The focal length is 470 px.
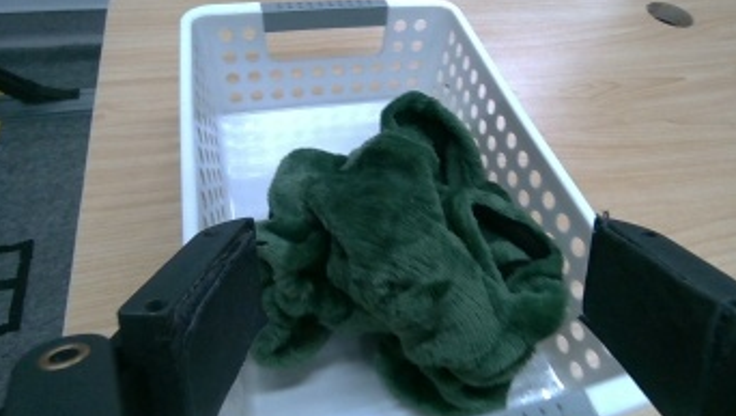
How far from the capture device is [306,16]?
11.52 inches

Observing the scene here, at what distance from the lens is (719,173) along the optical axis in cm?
34.3

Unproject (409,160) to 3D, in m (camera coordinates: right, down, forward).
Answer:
(0.019, -0.022, 0.215)

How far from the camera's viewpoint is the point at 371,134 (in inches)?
13.07

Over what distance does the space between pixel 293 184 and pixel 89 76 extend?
1.317m

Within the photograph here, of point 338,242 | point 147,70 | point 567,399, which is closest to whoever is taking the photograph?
point 567,399

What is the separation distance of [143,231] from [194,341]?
22.4 cm

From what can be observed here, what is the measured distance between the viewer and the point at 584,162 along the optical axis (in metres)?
0.337

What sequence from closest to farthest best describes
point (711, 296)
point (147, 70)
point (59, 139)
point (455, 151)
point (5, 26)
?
point (711, 296), point (455, 151), point (147, 70), point (59, 139), point (5, 26)

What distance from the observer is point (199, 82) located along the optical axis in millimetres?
267

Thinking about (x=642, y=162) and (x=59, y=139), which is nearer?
(x=642, y=162)

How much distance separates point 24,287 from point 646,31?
108.3 cm

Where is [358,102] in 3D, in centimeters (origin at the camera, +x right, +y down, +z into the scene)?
(-0.7, -7.8, 34.9)

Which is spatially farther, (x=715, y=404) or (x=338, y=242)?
(x=338, y=242)

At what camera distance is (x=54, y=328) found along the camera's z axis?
852mm

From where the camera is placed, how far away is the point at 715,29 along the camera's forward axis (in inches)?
18.91

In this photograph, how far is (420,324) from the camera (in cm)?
17.9

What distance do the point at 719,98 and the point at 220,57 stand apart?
41.6 cm

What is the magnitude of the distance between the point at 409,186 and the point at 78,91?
1304 mm

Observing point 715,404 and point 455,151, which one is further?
point 455,151

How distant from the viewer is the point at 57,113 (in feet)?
3.879

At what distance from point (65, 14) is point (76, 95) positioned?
11.23 inches

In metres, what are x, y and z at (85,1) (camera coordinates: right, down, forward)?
(-0.784, -0.573, 1.311)
